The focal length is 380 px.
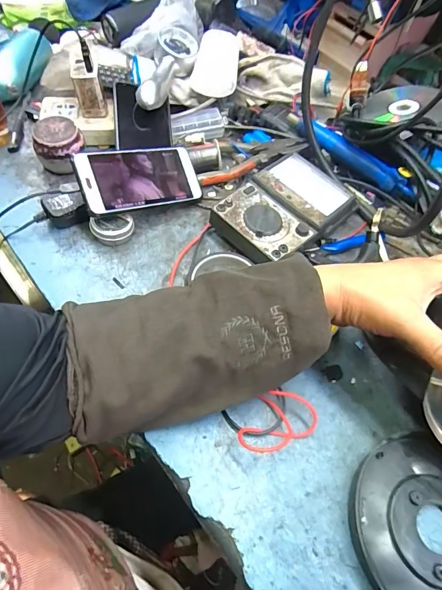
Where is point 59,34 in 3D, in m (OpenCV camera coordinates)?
(-0.281, -0.453, 0.665)

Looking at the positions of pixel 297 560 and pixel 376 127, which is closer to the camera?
pixel 297 560

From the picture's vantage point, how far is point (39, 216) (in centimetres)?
45.7

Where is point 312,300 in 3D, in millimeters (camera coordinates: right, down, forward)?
(74, 5, 309)

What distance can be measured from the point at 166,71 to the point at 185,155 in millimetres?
141

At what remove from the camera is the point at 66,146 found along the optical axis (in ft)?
1.595

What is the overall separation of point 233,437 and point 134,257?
0.770 feet

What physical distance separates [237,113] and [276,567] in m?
0.575

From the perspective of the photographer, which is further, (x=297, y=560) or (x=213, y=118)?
(x=213, y=118)

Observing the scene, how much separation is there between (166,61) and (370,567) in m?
0.647

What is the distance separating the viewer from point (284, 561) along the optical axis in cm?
30.7

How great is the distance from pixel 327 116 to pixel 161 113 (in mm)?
283

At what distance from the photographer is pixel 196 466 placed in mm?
340

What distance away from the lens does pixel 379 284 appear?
1.035ft

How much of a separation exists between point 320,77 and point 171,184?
0.324 meters

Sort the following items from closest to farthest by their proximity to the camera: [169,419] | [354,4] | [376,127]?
1. [169,419]
2. [376,127]
3. [354,4]

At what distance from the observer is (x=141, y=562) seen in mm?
472

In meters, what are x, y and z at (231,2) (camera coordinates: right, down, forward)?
(0.018, -0.522, 0.683)

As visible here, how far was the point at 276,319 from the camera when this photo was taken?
31.2 centimetres

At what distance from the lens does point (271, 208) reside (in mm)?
470

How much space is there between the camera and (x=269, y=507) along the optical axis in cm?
32.8

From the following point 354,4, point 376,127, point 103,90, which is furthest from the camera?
point 354,4

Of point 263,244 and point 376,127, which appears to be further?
point 376,127
